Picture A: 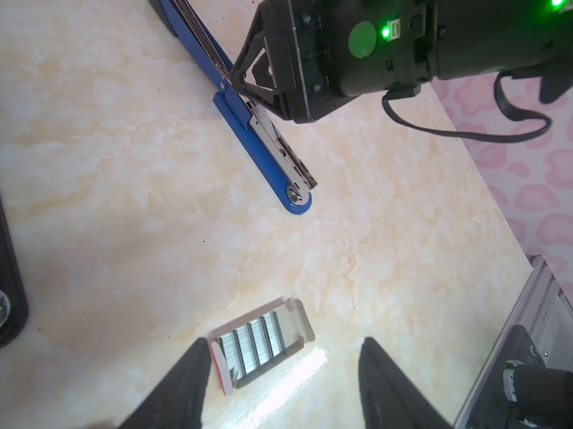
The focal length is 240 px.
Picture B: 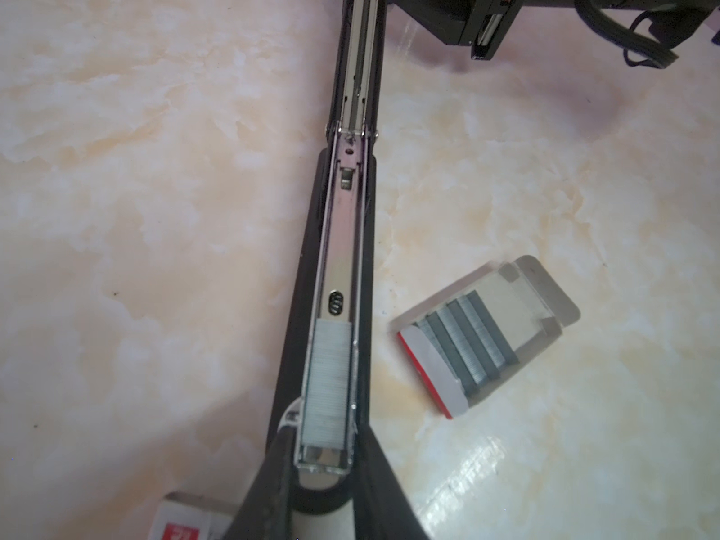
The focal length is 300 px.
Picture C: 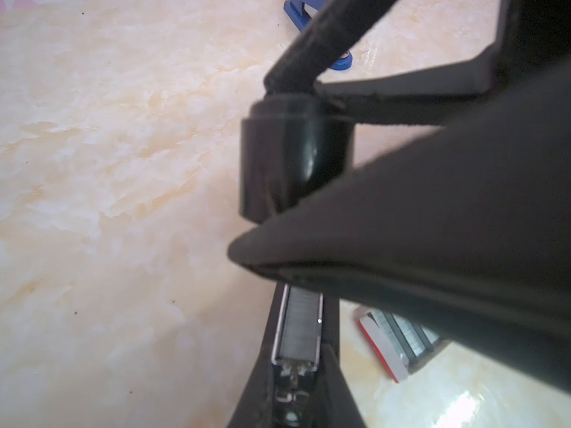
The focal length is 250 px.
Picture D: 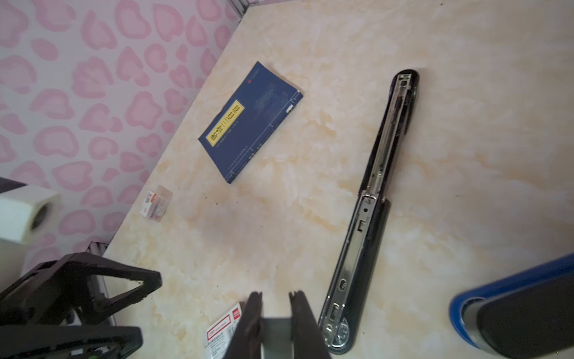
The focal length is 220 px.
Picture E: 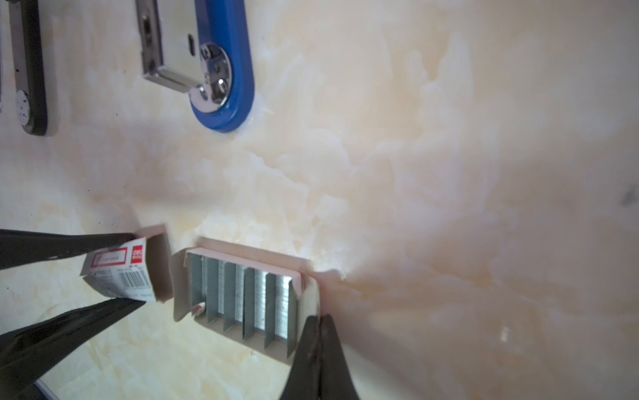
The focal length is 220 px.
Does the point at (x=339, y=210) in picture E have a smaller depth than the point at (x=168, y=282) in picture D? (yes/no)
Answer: Yes.
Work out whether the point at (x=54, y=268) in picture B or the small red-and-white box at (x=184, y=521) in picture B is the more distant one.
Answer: The point at (x=54, y=268) in picture B.
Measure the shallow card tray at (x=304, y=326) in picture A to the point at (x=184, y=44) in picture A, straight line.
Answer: 29.6 cm.
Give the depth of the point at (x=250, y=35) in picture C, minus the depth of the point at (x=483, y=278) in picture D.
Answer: 13.2 cm.
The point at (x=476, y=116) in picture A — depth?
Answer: 53.3 cm.
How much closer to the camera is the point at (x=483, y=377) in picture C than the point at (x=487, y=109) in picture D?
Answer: 8.2 cm.
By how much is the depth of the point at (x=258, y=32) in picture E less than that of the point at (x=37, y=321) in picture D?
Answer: 5.5 cm.
